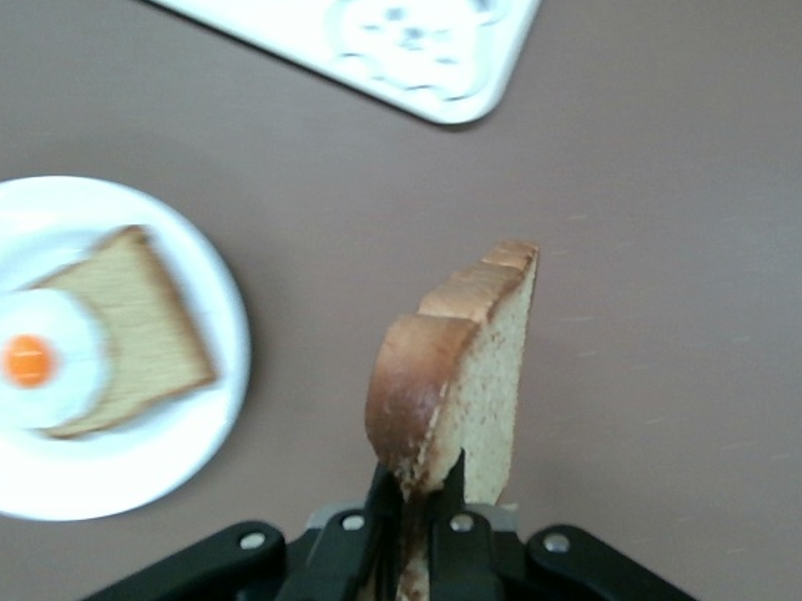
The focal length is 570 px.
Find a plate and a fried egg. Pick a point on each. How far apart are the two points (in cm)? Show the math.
Plate: at (48, 220), depth ≈ 37.2 cm
Fried egg: at (48, 353), depth ≈ 36.2 cm
Offset in the image plane ≈ 8.6 cm
Depth offset = 37.2 - 36.2 = 1.0 cm
Distance = sqrt(offset in the image plane^2 + depth offset^2) = sqrt(8.6^2 + 1.0^2) = 8.7 cm
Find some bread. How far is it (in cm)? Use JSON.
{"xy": [158, 356], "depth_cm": 36.9}
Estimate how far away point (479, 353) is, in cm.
15.7
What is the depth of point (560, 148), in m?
0.42
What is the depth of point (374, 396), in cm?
14.0
